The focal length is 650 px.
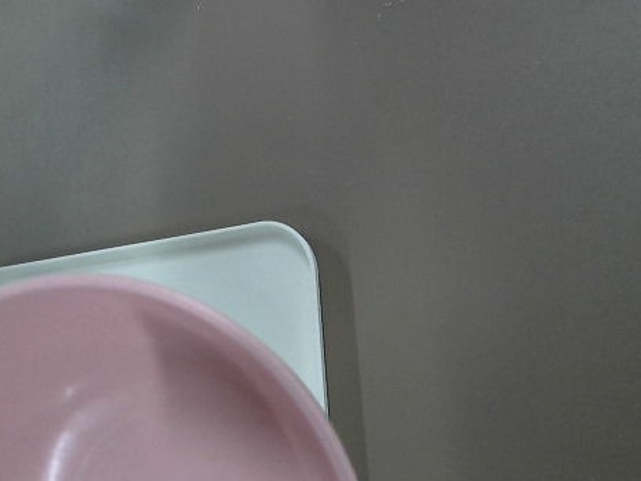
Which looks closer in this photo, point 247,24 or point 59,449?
point 59,449

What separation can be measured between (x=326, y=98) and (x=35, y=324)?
0.27 m

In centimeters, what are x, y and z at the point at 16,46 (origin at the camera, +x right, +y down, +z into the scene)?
(-25.9, -16.5, 53.9)

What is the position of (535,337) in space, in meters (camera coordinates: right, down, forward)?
(0.109, 0.049, 0.337)

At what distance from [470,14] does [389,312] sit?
0.18m

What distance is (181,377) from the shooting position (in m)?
0.19

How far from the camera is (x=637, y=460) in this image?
1.020 ft

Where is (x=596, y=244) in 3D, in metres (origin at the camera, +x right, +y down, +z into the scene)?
(0.139, 0.002, 0.330)

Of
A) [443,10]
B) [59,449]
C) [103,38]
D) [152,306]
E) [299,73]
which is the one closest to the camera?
[152,306]

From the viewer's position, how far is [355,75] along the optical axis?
399 mm

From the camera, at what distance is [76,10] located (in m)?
0.51

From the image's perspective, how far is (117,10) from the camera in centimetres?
49.4

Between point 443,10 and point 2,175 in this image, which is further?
point 2,175

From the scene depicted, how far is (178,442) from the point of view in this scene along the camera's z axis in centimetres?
19.7

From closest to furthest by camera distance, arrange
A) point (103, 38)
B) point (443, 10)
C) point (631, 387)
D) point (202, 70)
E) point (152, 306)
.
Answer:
point (152, 306)
point (631, 387)
point (443, 10)
point (202, 70)
point (103, 38)

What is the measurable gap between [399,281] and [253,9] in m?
0.22

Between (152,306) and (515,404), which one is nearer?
(152,306)

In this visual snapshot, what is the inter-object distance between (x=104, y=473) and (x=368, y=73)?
279 mm

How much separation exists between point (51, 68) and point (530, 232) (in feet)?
1.30

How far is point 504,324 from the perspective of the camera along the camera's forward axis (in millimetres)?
344

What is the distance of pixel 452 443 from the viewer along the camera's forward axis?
0.35 m

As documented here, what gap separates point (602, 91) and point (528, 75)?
0.130 feet

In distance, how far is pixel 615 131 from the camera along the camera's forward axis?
33.3cm
